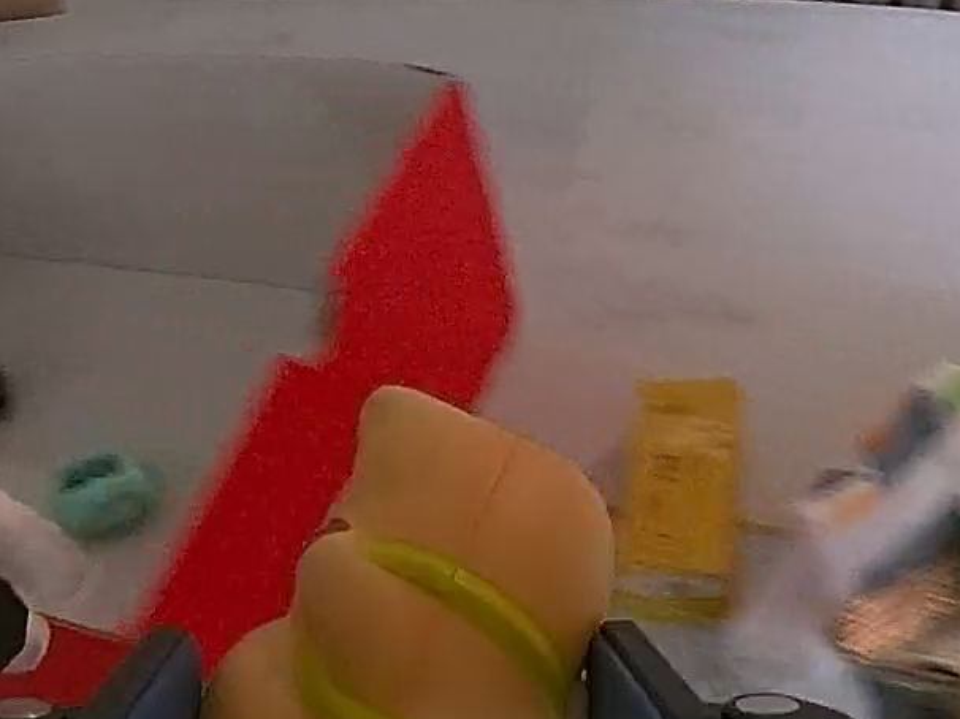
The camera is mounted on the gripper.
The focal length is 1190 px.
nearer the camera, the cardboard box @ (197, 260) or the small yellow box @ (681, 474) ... The small yellow box.
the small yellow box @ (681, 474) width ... 3.2 cm.
